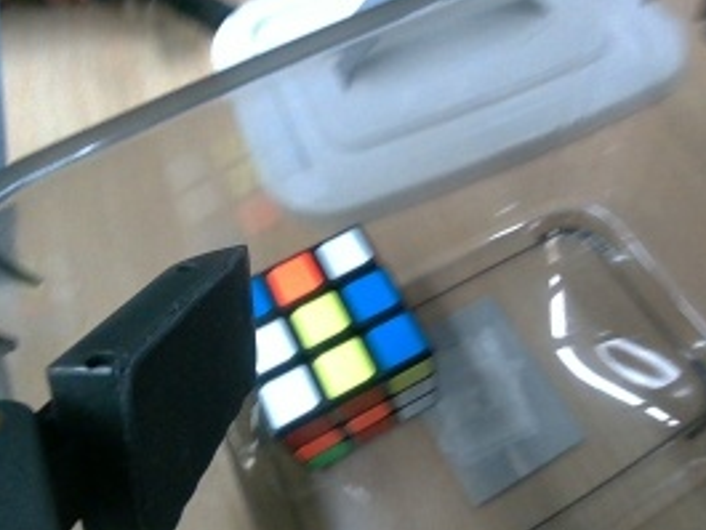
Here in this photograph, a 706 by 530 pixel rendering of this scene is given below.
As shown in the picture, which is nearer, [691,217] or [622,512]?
[622,512]

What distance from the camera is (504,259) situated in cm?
25.8

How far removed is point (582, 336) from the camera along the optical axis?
0.24 metres

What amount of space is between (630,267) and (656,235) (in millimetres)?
22

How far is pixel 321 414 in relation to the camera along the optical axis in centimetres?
19.1

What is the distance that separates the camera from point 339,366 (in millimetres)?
193

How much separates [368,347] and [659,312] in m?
0.13

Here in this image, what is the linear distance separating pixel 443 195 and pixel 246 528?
16.5 centimetres

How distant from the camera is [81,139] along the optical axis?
0.488 feet

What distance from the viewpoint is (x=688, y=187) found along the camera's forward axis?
258 mm

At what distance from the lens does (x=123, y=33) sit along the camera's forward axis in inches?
15.16

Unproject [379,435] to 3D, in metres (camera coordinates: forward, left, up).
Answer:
(0.233, -0.011, -0.068)

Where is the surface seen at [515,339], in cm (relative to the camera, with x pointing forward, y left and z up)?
(24.1, -6.9, -3.2)

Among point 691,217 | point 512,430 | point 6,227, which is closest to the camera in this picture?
point 6,227

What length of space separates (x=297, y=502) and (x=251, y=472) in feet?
0.07

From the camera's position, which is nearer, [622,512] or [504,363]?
[622,512]

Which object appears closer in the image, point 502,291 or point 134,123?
point 134,123

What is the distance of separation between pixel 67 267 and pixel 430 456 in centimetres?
14.2

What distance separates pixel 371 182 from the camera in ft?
0.72

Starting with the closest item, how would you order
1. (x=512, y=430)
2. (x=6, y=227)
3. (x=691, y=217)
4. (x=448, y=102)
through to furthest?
1. (x=6, y=227)
2. (x=448, y=102)
3. (x=512, y=430)
4. (x=691, y=217)

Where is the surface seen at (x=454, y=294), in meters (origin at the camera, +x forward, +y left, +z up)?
(0.256, -0.046, -0.013)

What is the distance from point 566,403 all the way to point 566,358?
0.75 inches

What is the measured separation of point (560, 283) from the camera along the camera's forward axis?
0.25 m
